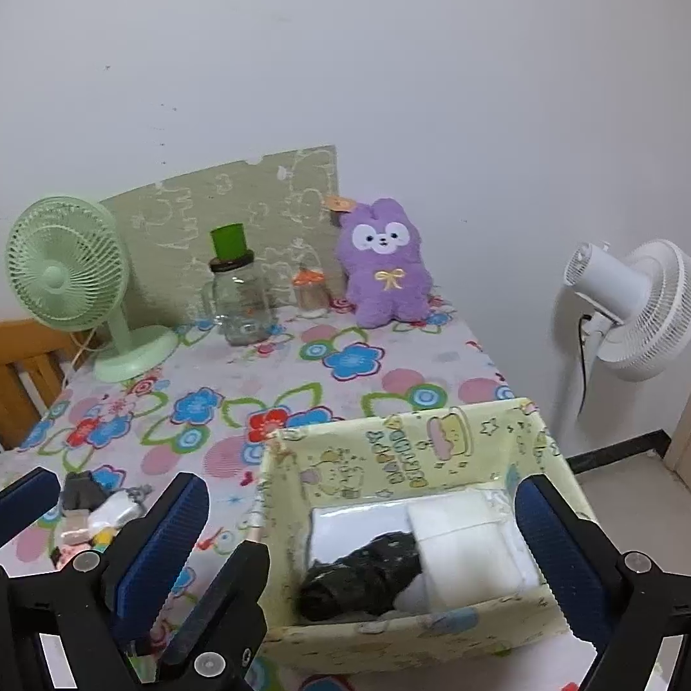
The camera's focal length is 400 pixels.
[request] I'd like to know the width of the purple toy seen at (380, 245). Tell me briefly.
[reply] Roughly 119 mm.
[request] Tell me the distance from the viewpoint to the white floor fan seen at (648, 297). Answer in a sentence.
[reply] The depth is 570 mm.
[request] Which is closer to where the photo was taken from, the flowered cloth seen at (204, 413) or the purple toy seen at (380, 245)? Answer in a sentence.
[reply] The nearer one is the flowered cloth.
[request] How far is the yellow cartoon-print box seen at (480, 445) from where the picture was taken? Tell me briefly.
[reply] Around 288 mm.
